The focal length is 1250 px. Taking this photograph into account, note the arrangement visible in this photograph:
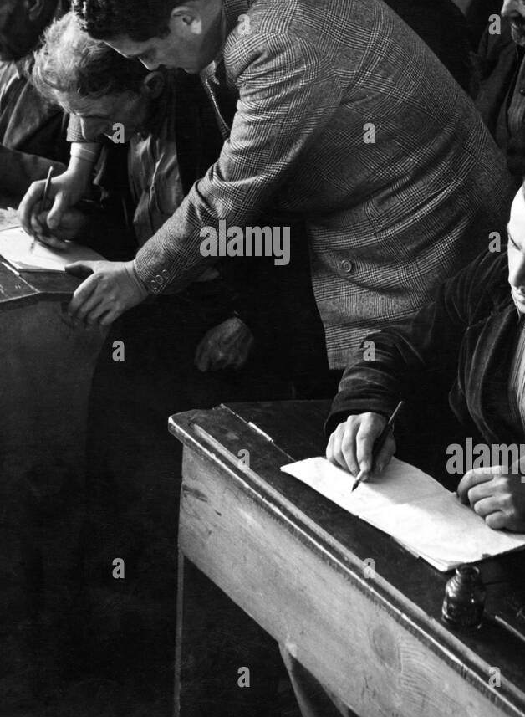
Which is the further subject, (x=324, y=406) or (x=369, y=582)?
(x=324, y=406)

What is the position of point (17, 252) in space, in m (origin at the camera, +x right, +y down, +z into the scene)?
(-0.59, -0.26, 2.99)

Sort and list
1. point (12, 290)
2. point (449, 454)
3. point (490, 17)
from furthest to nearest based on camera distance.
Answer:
1. point (490, 17)
2. point (12, 290)
3. point (449, 454)

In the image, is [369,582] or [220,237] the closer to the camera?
[369,582]

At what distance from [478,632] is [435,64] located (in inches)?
52.0

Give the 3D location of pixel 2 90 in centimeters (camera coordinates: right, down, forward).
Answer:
(-68, -70, 322)

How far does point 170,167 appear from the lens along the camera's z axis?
2822mm

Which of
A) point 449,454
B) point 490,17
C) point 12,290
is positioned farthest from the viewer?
point 490,17

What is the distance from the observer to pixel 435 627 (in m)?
1.87

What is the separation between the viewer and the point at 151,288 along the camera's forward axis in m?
2.66

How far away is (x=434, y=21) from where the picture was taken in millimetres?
3286

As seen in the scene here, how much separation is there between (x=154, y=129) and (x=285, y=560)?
1.11 metres

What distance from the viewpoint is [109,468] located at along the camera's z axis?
9.58 feet

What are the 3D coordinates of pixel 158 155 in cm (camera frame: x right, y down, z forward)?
(-24, -47, 283)

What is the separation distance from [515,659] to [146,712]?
3.38 feet

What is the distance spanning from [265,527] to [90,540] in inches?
33.7

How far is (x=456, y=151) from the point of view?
267 cm

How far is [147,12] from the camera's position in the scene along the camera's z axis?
7.89ft

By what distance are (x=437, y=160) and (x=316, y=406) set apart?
618 mm

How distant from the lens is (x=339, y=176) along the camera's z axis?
8.59 feet

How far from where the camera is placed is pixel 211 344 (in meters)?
2.92

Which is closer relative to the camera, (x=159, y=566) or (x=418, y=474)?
(x=418, y=474)

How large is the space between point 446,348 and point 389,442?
0.24 m
